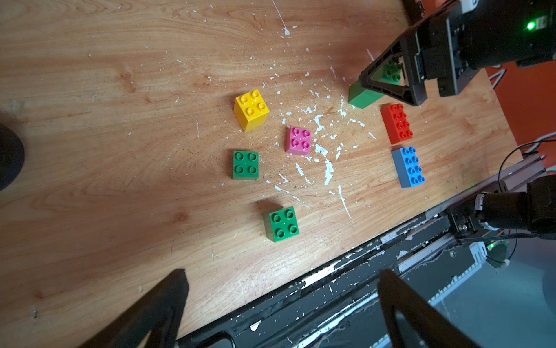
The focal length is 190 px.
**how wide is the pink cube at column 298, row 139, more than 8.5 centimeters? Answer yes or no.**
No.

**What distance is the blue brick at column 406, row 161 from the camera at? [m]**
0.326 meters.

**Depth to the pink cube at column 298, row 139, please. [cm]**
27.4 centimeters.

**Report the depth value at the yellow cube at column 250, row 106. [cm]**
23.8 centimeters.

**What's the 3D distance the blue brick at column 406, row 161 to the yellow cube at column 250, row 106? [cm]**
27.0 centimeters.

